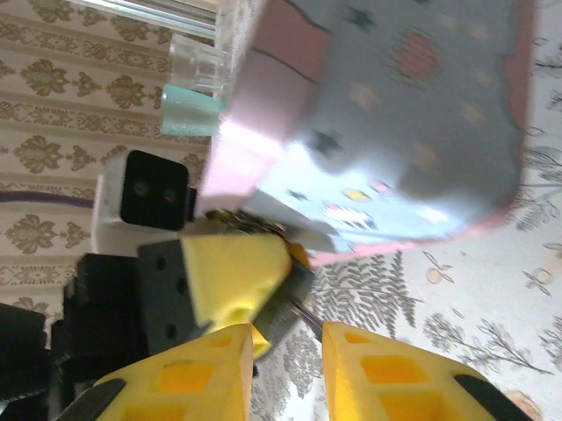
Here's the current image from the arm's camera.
nearer to lens (the point at (480,256) / the point at (73,230)) - the point at (480,256)
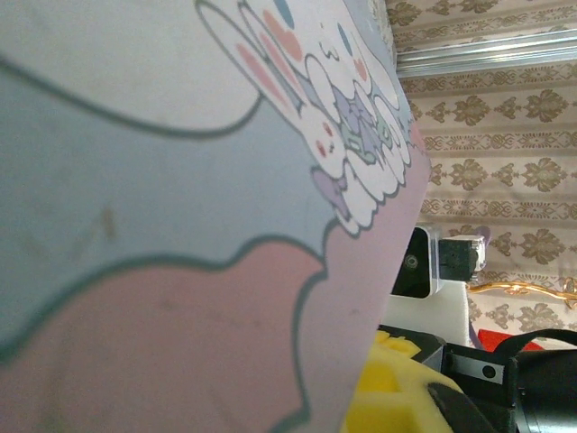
nearer to lens (the point at (468,77) / the point at (563,250)) - the point at (563,250)
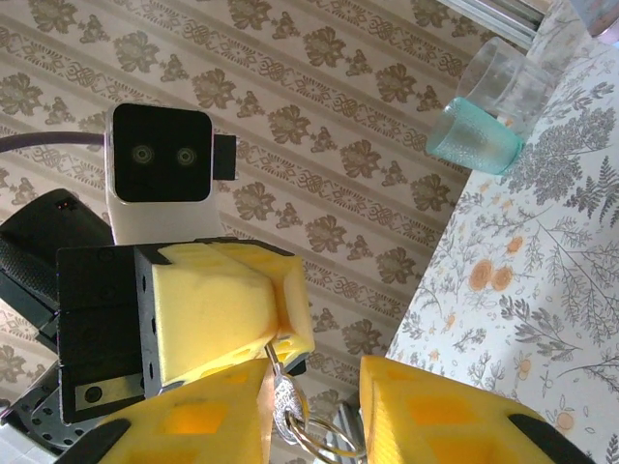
nearer to lens (the point at (29,156) / the point at (568,120)) - the point at (568,120)
